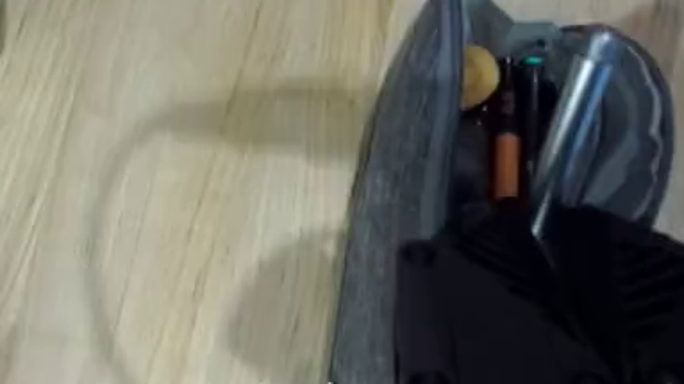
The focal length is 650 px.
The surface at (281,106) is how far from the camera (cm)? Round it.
Maybe 31 cm.
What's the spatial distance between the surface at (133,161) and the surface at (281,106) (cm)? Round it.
Straight line: 7 cm.
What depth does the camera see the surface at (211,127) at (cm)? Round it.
Roughly 31 cm from the viewpoint.
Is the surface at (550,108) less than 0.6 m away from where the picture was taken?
Yes.
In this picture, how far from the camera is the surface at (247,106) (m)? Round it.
About 0.31 m.
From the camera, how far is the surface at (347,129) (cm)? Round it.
31 cm or so.
